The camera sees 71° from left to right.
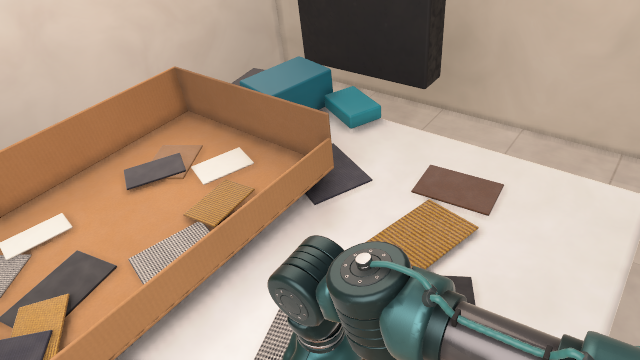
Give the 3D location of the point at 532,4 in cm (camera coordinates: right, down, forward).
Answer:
(104.6, -86.4, 220.8)

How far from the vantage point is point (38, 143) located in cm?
117.4

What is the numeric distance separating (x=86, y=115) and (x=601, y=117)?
2.341 m

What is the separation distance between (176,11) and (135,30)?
0.291 m

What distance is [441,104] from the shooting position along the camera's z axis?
9.352 ft

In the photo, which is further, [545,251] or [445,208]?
[445,208]

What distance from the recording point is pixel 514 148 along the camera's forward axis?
2.462 m

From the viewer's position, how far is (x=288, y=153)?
1.263m

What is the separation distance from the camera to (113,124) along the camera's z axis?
132.1cm

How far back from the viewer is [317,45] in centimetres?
178.4

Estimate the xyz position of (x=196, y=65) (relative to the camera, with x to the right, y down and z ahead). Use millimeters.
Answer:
(-797, -739, 2895)

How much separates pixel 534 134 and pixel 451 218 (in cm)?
177.3

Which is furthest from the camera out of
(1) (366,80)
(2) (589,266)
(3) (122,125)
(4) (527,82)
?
(1) (366,80)

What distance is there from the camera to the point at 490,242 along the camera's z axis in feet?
3.299

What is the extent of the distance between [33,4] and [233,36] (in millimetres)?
1239

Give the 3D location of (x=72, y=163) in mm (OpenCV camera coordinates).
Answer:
(-696, -46, 1262)

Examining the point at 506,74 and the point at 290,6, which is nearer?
the point at 506,74

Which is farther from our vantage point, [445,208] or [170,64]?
[170,64]

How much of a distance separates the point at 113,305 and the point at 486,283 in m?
0.757

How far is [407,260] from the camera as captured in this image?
0.409 meters

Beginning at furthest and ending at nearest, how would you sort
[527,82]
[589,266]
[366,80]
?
[366,80] → [527,82] → [589,266]

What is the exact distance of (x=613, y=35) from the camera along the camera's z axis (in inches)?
81.38

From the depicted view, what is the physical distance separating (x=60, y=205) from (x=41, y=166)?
0.123 meters
